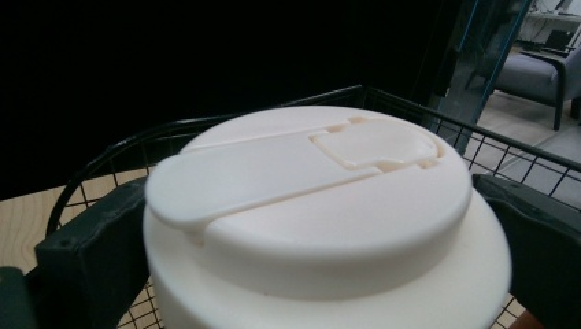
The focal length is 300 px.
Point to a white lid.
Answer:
[308, 206]

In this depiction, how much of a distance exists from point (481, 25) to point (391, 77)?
466mm

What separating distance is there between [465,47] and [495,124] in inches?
55.41

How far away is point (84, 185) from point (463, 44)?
55.11 inches

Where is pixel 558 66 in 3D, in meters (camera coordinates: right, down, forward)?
(2.064, -0.752, 2.276)

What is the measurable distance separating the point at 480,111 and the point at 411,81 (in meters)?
0.803

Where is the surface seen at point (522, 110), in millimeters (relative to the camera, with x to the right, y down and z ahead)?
(2106, -487, 2672)

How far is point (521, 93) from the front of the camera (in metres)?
2.473

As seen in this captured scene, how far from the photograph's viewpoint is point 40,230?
0.285m

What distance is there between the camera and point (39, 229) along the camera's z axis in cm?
28.6

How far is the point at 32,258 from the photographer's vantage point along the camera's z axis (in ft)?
0.845

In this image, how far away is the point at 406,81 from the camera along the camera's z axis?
1.171m

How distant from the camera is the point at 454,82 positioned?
1329 mm

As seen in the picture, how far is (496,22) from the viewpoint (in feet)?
4.374

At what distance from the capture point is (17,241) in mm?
271
